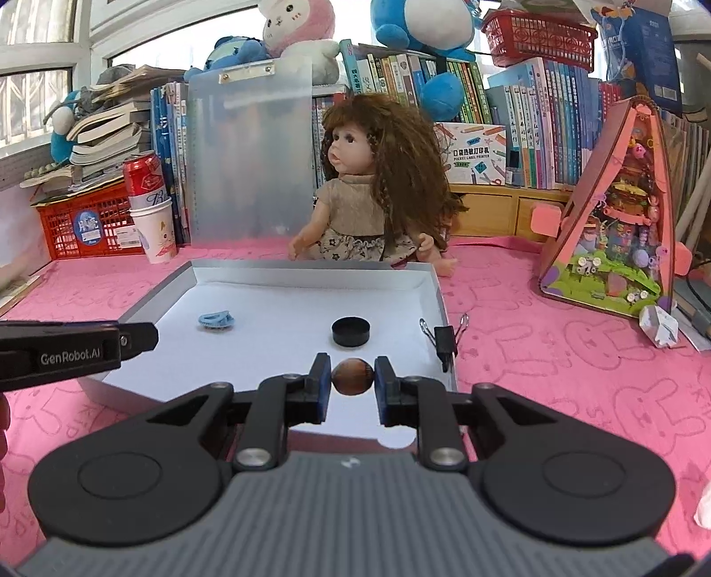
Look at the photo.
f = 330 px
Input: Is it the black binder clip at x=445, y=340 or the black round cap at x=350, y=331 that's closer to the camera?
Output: The nearer one is the black binder clip.
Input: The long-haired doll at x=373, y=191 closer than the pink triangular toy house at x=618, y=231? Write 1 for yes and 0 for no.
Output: 0
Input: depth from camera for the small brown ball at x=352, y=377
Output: The depth is 13.1 cm.
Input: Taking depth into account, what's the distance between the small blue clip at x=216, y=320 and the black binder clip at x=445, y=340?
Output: Around 21.4 cm.
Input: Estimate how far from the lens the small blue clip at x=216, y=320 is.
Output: Close to 30.6 cm.
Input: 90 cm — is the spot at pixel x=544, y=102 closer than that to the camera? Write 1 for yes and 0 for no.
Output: 1
